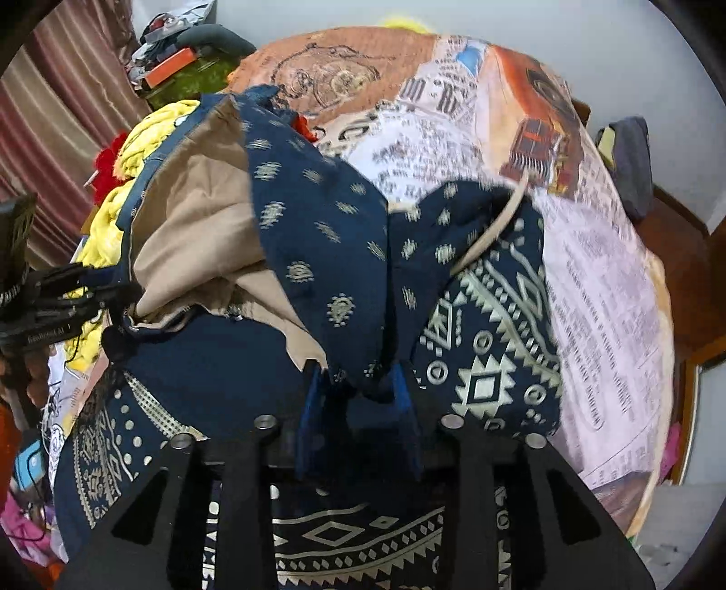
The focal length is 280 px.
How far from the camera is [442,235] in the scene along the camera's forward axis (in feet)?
0.516

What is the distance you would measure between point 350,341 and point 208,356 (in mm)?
104

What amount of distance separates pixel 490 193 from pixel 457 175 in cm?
7.5

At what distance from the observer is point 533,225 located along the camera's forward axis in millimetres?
158

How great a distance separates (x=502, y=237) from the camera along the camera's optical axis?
16.2 cm

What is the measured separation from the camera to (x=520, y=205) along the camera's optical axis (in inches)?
6.51

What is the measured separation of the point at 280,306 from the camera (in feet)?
0.518

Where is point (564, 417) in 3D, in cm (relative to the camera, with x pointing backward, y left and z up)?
(-13.0, -13.5, -7.6)

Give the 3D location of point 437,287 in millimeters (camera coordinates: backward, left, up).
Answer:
(-158, -49, 7)

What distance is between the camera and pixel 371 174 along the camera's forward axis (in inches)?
9.24

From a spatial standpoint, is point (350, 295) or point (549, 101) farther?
point (549, 101)

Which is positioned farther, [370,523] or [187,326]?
[187,326]

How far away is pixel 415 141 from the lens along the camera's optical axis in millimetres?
251

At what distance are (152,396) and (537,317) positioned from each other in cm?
25.9

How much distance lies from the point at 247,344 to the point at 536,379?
0.170 meters

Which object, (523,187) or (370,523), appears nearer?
(370,523)

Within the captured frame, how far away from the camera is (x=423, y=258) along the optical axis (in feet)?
0.512
